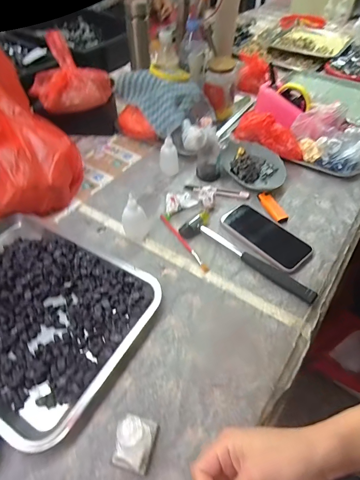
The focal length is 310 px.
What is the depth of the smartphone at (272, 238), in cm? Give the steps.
Edges: (227, 212), (303, 263)
Real size across the line of sight ≈ 16.7 cm
Size in the image = √((303 - 227)² + (263 - 212)²) = 92 px
Distance = focal length × real size / size in the image = 310 × 16.7 / 92 = 56.3 cm
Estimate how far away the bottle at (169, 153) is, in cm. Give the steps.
Edges: (167, 136), (171, 176)
Real size across the line of sight ≈ 8.9 cm
Size in the image = √((171 - 167)² + (176 - 136)²) = 40 px
Distance = focal length × real size / size in the image = 310 × 8.9 / 40 = 69.0 cm
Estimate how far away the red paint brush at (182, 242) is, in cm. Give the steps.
Edges: (160, 215), (207, 271)
Real size across the line of sight ≈ 13.4 cm
Size in the image = √((207 - 160)² + (271 - 215)²) = 73 px
Distance = focal length × real size / size in the image = 310 × 13.4 / 73 = 56.9 cm
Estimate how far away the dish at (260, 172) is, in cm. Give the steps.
Edges: (226, 145), (282, 185)
Real size across the line of sight ≈ 15.3 cm
Size in the image = √((282 - 226)² + (185 - 145)²) = 69 px
Distance = focal length × real size / size in the image = 310 × 15.3 / 69 = 68.7 cm
